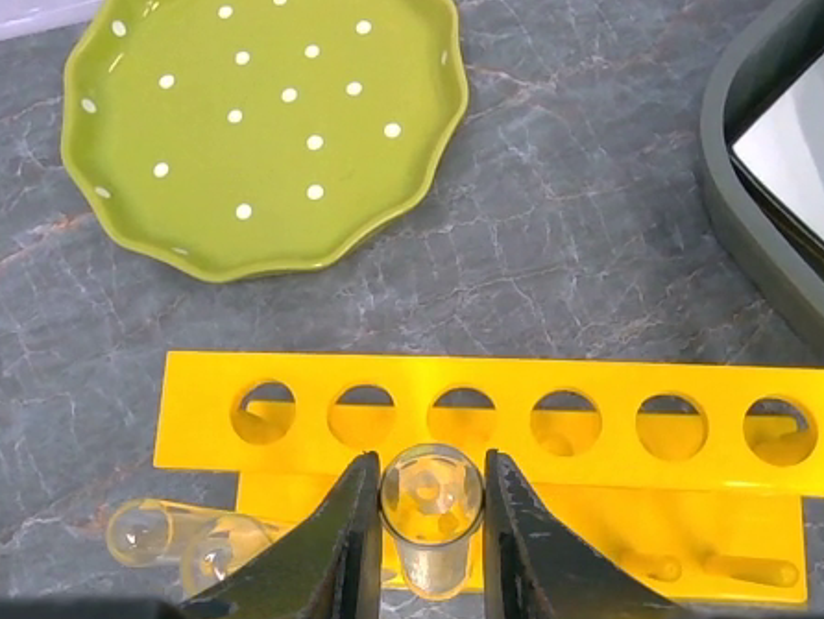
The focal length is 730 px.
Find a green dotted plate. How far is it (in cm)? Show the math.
Pixel: (268, 85)
Edges: (65, 109), (464, 109)
Apparent size = 464 - 65 = 399 px
Actual size ≈ 19.1 cm
Distance from the camera = focal length · actual size / apparent size = 730 · 19.1 / 399 = 34.9 cm
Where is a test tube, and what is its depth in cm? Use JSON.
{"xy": [431, 486], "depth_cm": 13.5}
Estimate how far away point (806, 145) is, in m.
0.298
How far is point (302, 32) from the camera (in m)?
0.358
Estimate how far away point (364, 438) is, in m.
0.235
